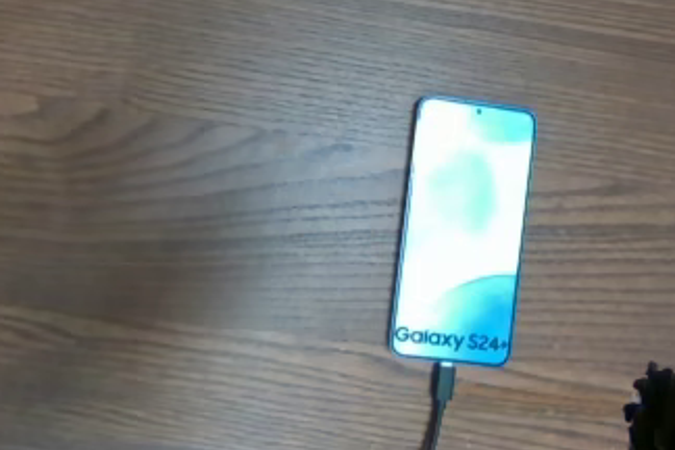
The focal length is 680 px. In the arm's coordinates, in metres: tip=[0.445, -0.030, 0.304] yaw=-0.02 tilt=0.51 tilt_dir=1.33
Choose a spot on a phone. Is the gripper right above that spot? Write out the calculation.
Phone: at (471, 148)
Spot straight below the gripper: (204, 250)
Error right in the image ≈ 0.160 m
Error up in the image ≈ 0.062 m
Image right, in the arm's axes = (cos(yaw), sin(yaw)) = (cos(-0.02), sin(-0.02)) = (1.000, -0.020)
Image up, in the arm's axes = (-sin(yaw), cos(yaw)) = (0.020, 1.000)
Move = error right × image right + error up × image up = 0.160 × (1.000, -0.020) + 0.062 × (0.020, 1.000) = (0.161, 0.059) m
Target = tip + move = (0.445, -0.030) + (0.161, 0.059) = (0.606, 0.029) m
Length of the move = √(0.161² + 0.059²) = 0.171 m
Lined up (within 0.02 m)? 0.171 ≥ 0.02, so no
